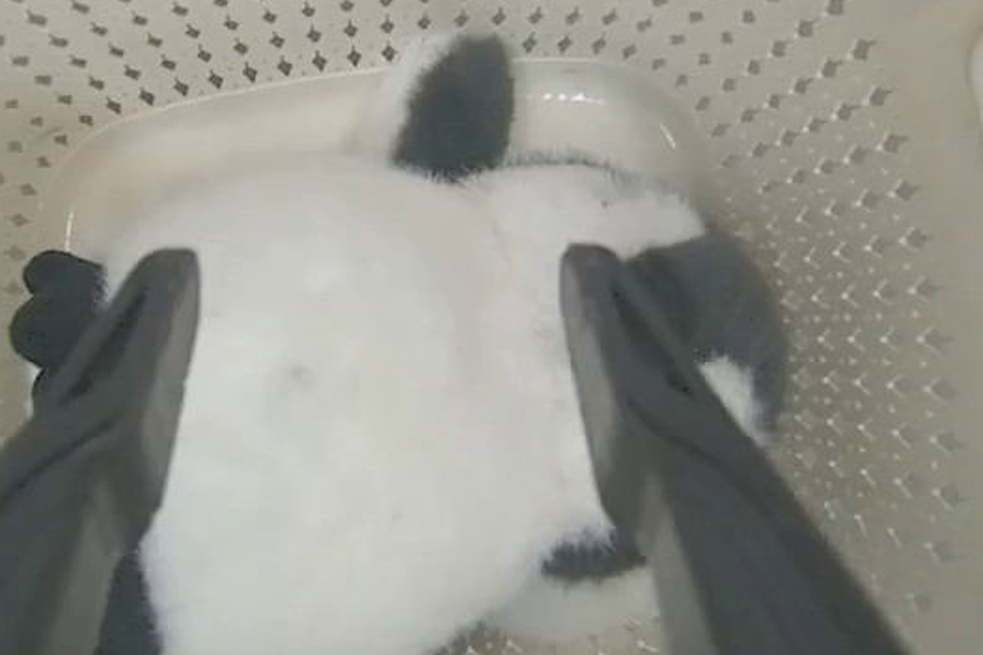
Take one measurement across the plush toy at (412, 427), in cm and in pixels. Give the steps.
True size ≈ 12.6 cm
Opposite edges: (332, 154), (471, 625)
Size in pixels = sqrt((471 - 332)^2 + (625 - 154)^2) = 491 px
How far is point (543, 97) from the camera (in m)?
0.344
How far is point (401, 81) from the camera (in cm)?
33.3
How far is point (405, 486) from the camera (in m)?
0.208
